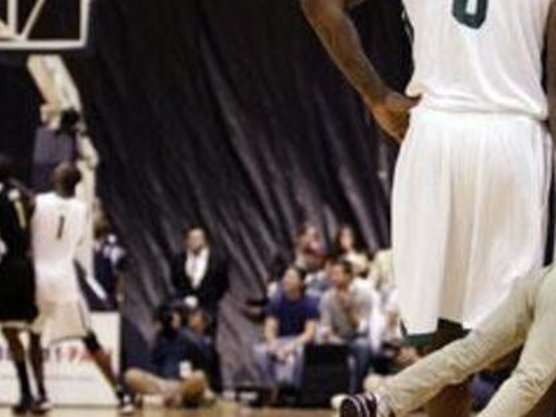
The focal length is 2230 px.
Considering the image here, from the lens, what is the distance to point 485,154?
6626 millimetres

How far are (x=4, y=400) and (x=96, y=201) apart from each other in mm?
3331

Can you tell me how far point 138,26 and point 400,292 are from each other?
1725cm

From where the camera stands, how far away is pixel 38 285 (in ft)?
56.3

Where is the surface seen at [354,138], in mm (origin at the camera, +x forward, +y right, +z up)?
(23242, 796, 733)

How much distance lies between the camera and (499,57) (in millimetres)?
6640

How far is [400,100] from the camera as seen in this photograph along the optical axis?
684cm

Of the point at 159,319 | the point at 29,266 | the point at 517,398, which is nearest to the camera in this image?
the point at 517,398

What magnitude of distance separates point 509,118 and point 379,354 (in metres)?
13.9

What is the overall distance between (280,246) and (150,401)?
351 centimetres

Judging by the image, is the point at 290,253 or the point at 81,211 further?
the point at 290,253

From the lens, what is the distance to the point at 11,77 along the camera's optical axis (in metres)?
24.2

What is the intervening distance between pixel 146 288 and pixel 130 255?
1.31 feet

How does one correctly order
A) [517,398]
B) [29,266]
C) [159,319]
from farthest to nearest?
[159,319]
[29,266]
[517,398]

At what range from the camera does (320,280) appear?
69.4ft

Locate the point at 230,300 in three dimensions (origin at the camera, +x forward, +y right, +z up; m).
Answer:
(23.44, -0.50, -0.96)

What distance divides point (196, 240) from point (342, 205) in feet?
7.38

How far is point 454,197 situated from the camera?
21.9 feet

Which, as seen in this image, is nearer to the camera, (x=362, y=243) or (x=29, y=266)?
(x=29, y=266)

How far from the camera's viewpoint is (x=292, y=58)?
77.2ft

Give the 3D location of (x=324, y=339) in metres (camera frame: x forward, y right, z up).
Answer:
(20.32, 0.42, -1.19)

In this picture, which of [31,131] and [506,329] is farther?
[31,131]

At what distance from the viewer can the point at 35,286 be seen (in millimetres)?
17119
